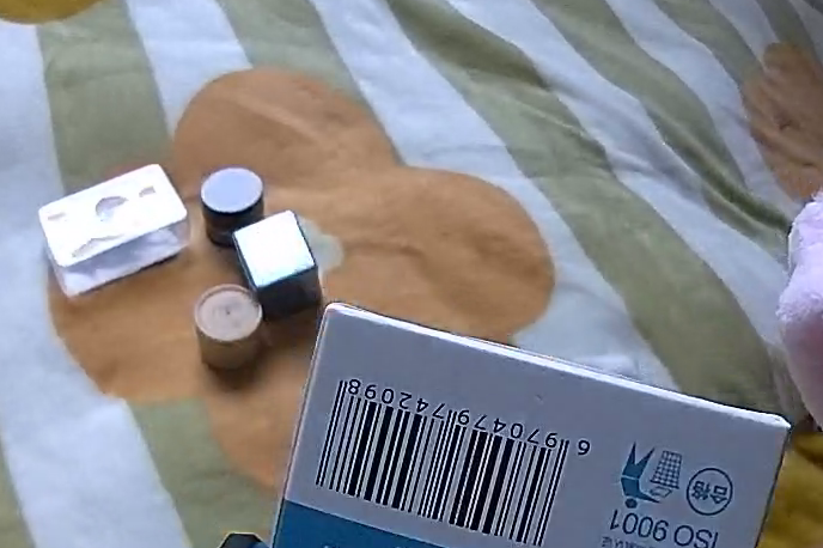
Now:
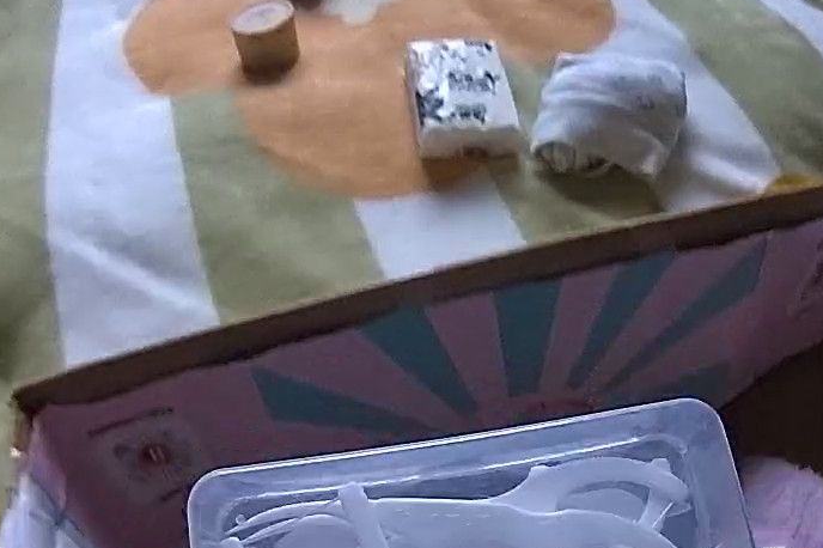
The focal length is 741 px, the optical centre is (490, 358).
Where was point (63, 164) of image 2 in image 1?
[40, 504]
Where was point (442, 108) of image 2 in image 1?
hidden
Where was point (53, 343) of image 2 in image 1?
out of view
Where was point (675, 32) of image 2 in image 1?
[614, 297]
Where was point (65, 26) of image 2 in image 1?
out of view
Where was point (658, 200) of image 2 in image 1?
hidden
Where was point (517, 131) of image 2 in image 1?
hidden
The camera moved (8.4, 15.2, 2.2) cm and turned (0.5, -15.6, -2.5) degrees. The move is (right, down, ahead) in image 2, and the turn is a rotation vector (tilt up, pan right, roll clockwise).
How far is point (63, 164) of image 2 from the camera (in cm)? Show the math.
In image 1: (40, 504)
Lens distortion: too large to triangulate
Depth ≈ 30.2 cm
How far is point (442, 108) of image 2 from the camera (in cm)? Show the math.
In image 1: hidden, so can't triangulate
Depth ≈ 32.0 cm
